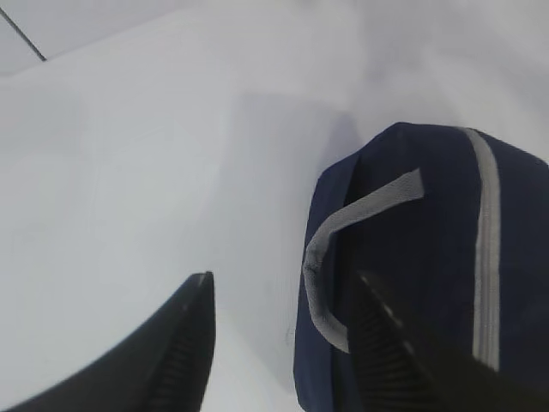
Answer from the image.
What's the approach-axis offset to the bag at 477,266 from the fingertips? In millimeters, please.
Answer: 140 mm
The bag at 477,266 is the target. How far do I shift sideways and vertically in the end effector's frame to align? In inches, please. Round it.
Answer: Right 5 in, then down 3 in
